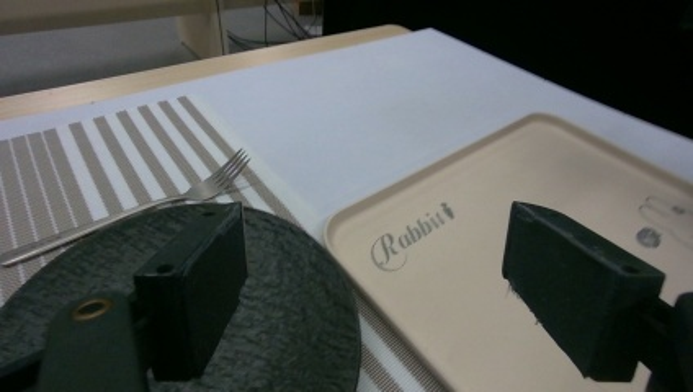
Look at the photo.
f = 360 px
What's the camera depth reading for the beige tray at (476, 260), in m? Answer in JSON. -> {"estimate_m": 0.292}
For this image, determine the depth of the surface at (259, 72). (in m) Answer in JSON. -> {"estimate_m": 0.498}
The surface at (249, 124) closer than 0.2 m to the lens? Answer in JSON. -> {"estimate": false}
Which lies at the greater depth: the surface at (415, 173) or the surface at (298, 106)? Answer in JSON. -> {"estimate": "surface at (298, 106)"}
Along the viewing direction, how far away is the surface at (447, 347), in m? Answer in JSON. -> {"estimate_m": 0.236}
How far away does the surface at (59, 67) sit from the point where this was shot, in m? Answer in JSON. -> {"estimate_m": 1.267}
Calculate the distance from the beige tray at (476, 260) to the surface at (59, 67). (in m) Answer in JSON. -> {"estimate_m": 1.585}
